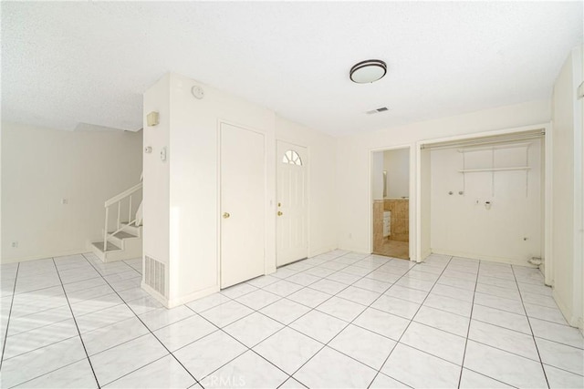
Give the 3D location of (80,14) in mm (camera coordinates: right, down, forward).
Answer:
(-1615, -1381, 1712)

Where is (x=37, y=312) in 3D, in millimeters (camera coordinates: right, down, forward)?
(-2753, 1275, 2426)

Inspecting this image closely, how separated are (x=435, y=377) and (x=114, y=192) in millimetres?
6784

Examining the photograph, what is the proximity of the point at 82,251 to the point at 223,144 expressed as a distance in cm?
471

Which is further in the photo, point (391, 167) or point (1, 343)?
point (391, 167)

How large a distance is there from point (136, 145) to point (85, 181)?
1374mm

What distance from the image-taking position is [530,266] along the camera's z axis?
385 cm

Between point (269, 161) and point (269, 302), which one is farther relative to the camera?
point (269, 161)

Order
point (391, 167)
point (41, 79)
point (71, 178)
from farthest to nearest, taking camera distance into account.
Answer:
point (391, 167), point (71, 178), point (41, 79)

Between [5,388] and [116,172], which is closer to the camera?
[5,388]

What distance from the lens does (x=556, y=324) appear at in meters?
2.15

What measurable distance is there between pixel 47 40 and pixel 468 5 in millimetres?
3482

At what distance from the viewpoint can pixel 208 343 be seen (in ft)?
6.20

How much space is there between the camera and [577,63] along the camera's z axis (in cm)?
210

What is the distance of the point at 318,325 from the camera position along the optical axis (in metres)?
2.17

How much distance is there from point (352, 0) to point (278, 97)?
1.73m

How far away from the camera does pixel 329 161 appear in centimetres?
525

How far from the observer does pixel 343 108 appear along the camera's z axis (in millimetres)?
3646

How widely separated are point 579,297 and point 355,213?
3.29 meters

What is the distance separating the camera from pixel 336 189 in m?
5.41

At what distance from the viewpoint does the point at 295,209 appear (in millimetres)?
4355

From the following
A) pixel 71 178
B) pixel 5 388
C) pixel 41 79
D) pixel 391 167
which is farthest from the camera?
pixel 391 167

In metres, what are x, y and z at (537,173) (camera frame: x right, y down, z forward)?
(4.23, -0.36, 3.87)
